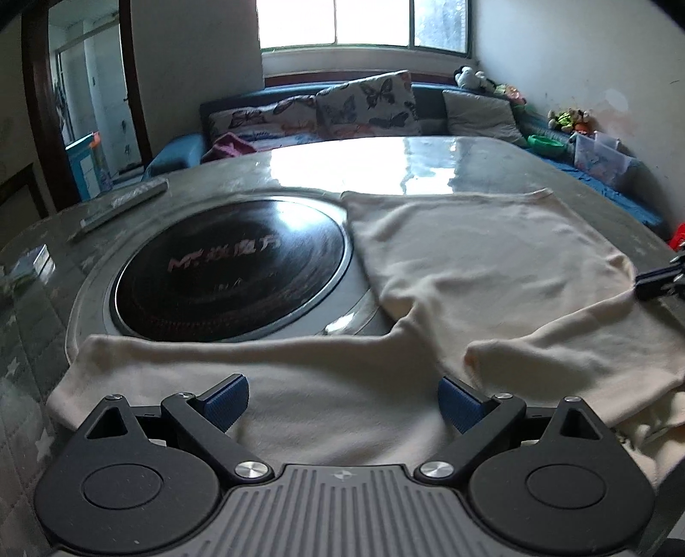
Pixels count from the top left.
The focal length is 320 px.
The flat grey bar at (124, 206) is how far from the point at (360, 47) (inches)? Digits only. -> 98.4
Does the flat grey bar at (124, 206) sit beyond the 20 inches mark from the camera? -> Nope
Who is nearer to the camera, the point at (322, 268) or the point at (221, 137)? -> point at (322, 268)
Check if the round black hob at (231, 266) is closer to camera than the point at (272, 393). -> Nope
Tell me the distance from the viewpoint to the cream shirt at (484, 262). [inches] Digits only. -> 9.2
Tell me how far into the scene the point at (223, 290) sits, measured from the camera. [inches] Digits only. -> 9.2
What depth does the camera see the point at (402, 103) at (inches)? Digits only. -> 62.9
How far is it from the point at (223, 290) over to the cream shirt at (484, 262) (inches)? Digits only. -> 8.1
